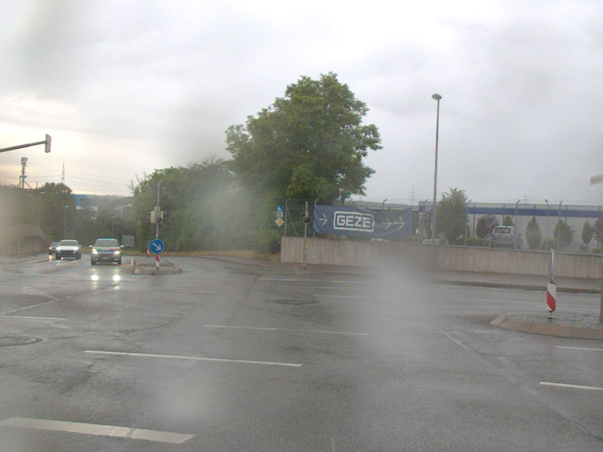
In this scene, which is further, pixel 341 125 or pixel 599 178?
pixel 341 125

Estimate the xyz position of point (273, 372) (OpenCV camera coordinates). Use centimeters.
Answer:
(-32, 161, 785)

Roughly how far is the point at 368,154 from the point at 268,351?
36537 mm

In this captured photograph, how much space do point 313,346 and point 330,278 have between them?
16.8 meters

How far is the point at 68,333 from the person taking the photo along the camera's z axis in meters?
11.1

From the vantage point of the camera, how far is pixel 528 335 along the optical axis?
12.6 m

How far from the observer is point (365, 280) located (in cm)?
2530

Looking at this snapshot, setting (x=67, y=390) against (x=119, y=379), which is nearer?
(x=67, y=390)

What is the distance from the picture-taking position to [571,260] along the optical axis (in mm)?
27598

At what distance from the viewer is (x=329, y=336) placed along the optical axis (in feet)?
35.3

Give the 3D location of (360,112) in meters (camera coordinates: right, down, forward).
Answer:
(3.79, -7.04, 43.86)

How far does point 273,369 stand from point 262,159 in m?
43.8

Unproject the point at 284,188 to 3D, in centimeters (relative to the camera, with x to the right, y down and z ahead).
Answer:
(-109, -239, 4498)

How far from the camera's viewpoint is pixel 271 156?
44955mm

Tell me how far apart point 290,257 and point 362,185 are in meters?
6.80

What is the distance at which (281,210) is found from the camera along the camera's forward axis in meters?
40.8

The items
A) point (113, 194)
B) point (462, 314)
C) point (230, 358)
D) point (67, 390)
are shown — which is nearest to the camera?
point (67, 390)

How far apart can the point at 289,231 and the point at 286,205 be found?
3020 millimetres

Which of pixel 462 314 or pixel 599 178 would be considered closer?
pixel 599 178

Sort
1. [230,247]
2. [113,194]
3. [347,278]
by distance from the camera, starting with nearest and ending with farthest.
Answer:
[347,278] < [113,194] < [230,247]

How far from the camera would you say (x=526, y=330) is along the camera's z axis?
1187 centimetres

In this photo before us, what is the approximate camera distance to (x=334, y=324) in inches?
481

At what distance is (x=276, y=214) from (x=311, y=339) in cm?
3193
